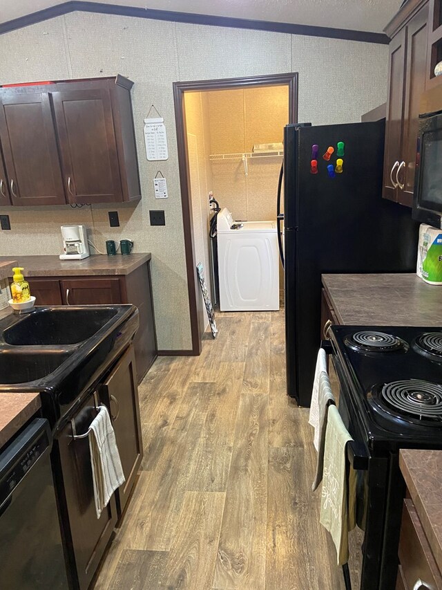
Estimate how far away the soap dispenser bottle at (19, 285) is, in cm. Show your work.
Edge pixels: (17, 266), (21, 303)
Actual span ~ 15.8 cm
Span in the image = sqrt((21 - 17)**2 + (303 - 266)**2) = 37 px
Focal length ~ 430 px
Distance = focal length * actual span / span in the image = 430 * 15.8 / 37 = 183.6 cm
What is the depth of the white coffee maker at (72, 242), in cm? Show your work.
Edge pixels: (74, 225), (74, 260)
Actual span ~ 26.5 cm
Span in the image = 260 - 225 = 35 px
Distance = focal length * actual span / span in the image = 430 * 26.5 / 35 = 325.6 cm
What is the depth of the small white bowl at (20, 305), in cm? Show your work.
Edge pixels: (8, 303), (35, 298)
Actual span ~ 12.0 cm
Span in the image = sqrt((35 - 8)**2 + (303 - 298)**2) = 27 px
Distance = focal length * actual span / span in the image = 430 * 12.0 / 27 = 191.1 cm
